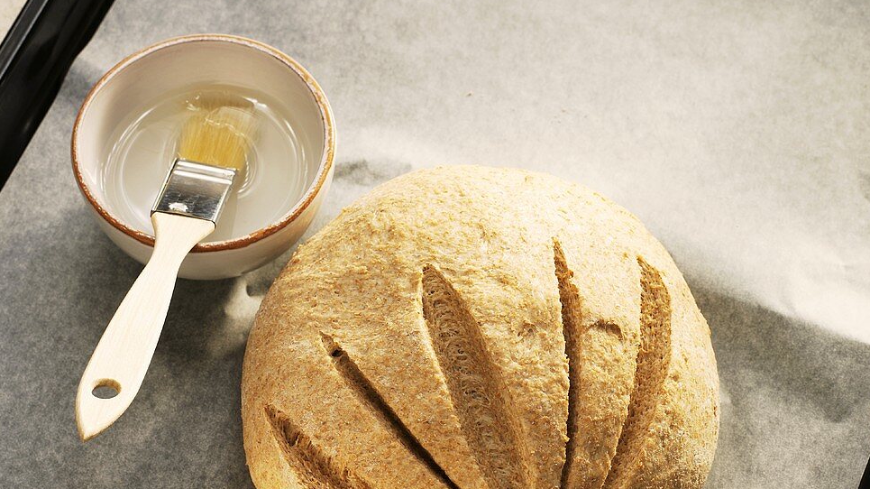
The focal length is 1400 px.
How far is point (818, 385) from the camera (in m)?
0.685
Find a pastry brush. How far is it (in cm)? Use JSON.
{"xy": [174, 240], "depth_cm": 63.3}
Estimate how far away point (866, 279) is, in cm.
70.4
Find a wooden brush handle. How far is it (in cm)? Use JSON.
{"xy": [135, 325], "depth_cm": 61.0}
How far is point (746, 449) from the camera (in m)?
0.684
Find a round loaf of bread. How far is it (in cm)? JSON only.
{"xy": [480, 397], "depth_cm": 60.7}
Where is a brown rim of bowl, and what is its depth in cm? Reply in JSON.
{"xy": [251, 235], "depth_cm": 63.9}
